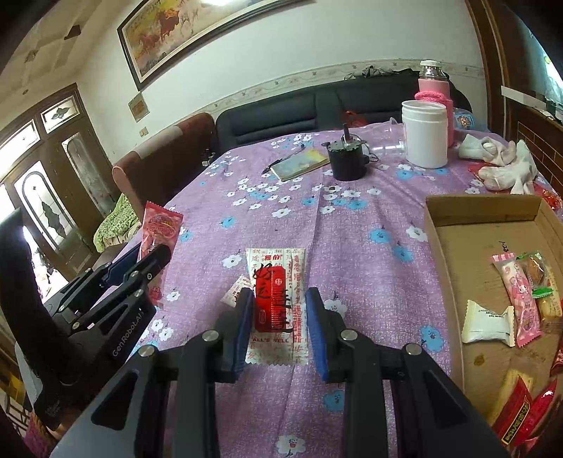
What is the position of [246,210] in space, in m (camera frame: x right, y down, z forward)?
(-0.053, -0.043, 0.348)

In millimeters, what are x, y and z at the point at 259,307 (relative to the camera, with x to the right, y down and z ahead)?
(-11, 38, 113)

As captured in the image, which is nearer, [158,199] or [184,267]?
[184,267]

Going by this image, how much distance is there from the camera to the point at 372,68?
101.6cm

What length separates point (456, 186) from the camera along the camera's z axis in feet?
0.769

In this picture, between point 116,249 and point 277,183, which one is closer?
point 277,183

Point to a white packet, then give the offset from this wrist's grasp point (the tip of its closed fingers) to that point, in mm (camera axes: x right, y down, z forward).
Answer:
(278, 303), offset (-2, -1, -16)

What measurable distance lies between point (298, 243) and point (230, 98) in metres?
1.759

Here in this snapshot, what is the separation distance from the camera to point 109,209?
2430mm

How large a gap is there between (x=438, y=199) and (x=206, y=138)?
1759mm

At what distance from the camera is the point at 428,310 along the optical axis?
14.2cm

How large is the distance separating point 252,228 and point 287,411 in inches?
9.20

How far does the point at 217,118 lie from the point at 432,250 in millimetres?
1955

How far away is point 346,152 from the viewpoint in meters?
0.300

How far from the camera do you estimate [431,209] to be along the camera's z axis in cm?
18.7

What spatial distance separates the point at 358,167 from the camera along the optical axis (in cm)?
31.5

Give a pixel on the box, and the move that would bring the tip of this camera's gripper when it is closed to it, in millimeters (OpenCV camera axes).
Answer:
[443,226], offset (184, -49, 63)

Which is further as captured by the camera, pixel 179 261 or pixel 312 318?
pixel 179 261

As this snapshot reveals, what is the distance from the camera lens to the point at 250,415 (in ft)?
0.403
